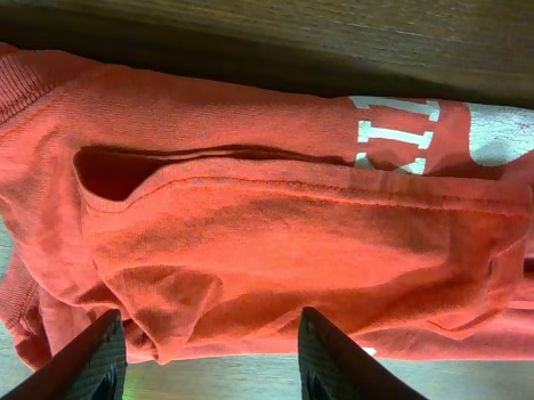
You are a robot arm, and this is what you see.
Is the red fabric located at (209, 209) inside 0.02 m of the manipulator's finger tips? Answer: Nope
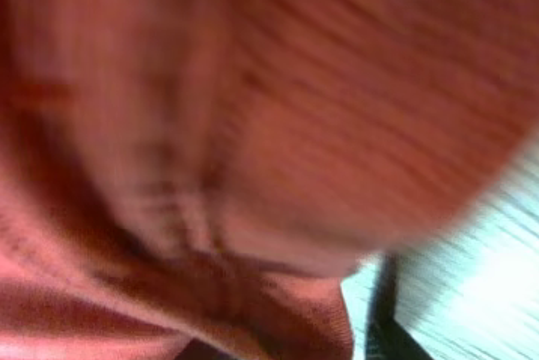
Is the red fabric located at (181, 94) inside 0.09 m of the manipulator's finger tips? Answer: Yep
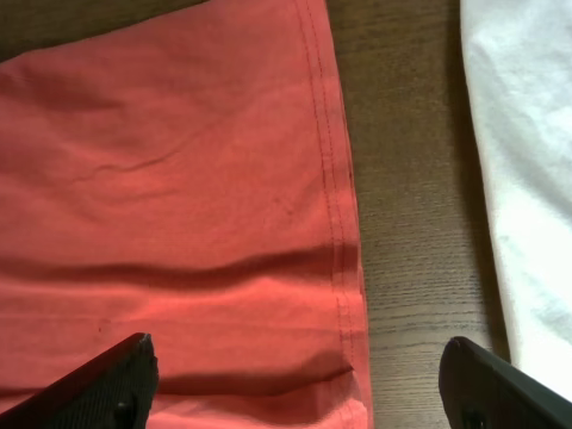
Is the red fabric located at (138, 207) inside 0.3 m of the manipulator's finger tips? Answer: Yep
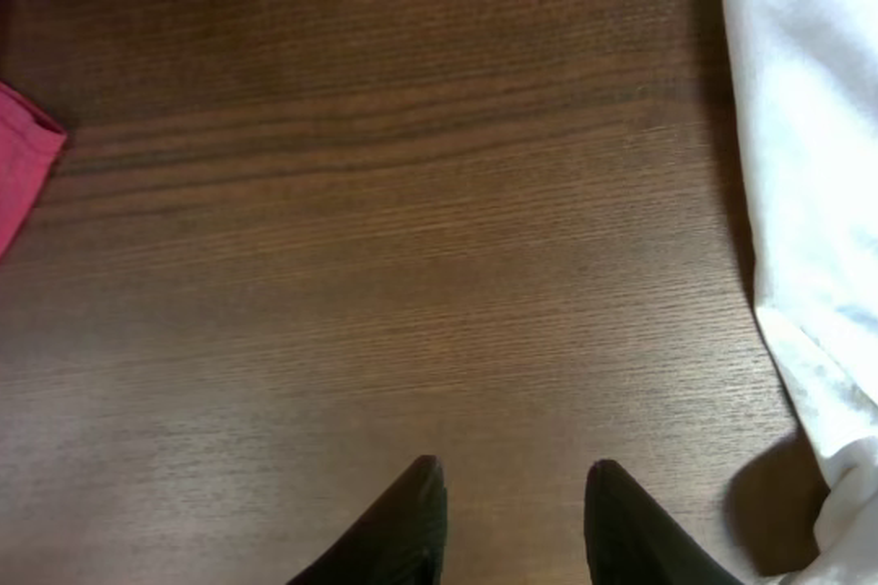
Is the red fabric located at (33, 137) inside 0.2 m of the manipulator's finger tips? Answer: Nope
